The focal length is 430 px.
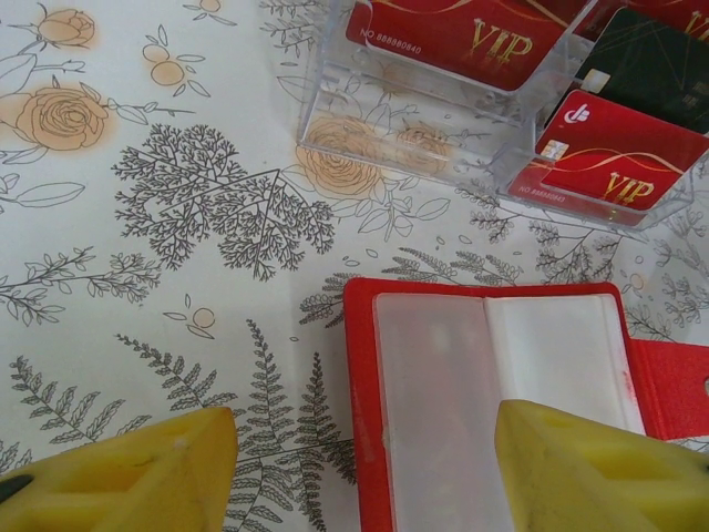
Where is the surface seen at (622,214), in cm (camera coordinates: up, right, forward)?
(2.8, 14.0, 22.8)

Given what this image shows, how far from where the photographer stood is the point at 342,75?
0.204 metres

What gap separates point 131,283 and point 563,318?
0.601 ft

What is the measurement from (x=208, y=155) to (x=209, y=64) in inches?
1.71

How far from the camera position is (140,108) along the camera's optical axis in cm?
16.8

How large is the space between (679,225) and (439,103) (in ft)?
0.546

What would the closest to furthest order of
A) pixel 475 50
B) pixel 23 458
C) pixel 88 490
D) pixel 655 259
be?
pixel 88 490 → pixel 23 458 → pixel 475 50 → pixel 655 259

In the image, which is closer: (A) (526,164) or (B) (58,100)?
(B) (58,100)

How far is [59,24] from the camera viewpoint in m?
0.166

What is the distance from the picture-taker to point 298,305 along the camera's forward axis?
16.8cm

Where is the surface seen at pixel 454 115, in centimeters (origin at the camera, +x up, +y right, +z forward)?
(7.7, 4.9, 22.0)

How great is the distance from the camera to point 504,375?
18.4cm

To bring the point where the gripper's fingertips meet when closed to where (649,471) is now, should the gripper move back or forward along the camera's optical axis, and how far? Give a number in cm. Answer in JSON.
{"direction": "back", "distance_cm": 2.7}

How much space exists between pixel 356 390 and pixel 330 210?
0.246ft

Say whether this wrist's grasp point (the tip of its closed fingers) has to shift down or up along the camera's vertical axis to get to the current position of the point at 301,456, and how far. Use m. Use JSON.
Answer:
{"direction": "down", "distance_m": 0.033}

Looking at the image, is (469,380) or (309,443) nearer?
(309,443)

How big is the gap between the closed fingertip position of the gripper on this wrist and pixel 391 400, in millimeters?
70

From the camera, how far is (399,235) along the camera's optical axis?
0.191 meters

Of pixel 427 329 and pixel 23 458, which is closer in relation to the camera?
pixel 23 458

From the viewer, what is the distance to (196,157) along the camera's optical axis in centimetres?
17.0

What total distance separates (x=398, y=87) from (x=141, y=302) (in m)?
0.153

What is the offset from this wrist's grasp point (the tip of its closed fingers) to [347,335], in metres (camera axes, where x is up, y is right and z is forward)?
(0.009, -0.006, 0.066)

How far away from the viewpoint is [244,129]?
0.592 feet

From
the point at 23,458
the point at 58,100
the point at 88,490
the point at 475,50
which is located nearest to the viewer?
the point at 88,490

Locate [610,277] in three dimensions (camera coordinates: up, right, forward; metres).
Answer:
(-0.006, 0.133, 0.226)

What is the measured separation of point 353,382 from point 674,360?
0.174 meters

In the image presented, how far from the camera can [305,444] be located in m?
0.155
